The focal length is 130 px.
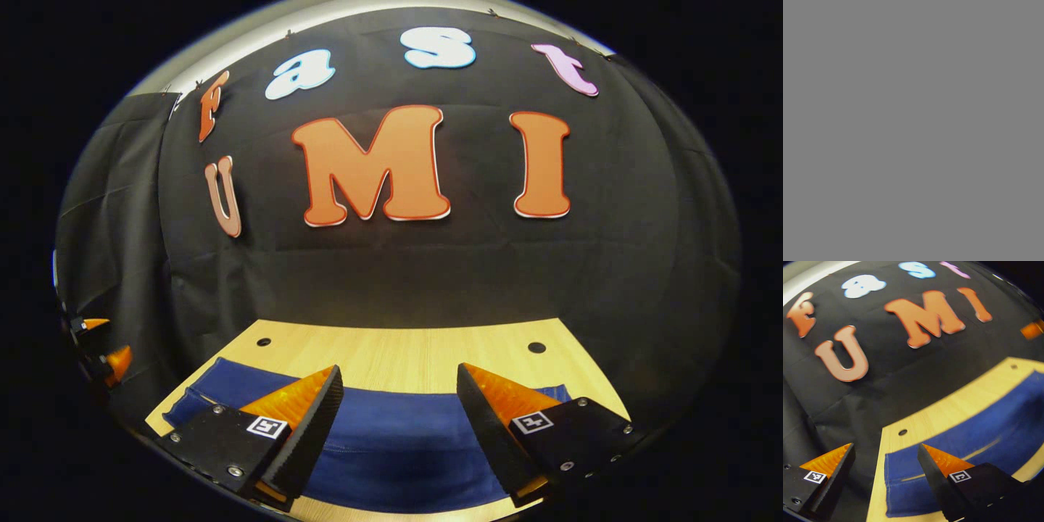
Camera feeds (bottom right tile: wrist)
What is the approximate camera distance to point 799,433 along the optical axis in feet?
1.403

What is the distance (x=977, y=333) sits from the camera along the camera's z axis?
1.798ft

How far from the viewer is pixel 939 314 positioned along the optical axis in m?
0.476

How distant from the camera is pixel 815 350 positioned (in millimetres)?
451

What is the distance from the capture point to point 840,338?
1.461ft

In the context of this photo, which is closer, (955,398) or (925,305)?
(925,305)

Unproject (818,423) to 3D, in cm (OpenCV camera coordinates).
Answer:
(-55.3, 22.8, 56.3)

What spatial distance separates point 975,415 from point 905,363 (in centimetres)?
40.7

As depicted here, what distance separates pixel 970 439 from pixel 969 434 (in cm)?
2.6

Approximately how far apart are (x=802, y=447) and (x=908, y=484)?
593mm

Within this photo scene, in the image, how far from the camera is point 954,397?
0.709 meters

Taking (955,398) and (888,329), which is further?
(955,398)

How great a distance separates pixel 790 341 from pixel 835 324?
33.8 centimetres

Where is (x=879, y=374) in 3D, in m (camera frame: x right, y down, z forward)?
(-0.154, -0.089, 0.558)

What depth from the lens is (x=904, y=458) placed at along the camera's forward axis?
422 millimetres

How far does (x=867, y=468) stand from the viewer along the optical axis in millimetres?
691

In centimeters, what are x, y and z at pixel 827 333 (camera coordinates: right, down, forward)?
(-38.8, -32.4, 42.8)

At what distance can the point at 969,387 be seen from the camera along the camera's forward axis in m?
0.709

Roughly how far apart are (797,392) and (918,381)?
691mm

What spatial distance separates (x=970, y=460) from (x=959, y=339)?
57.0 cm
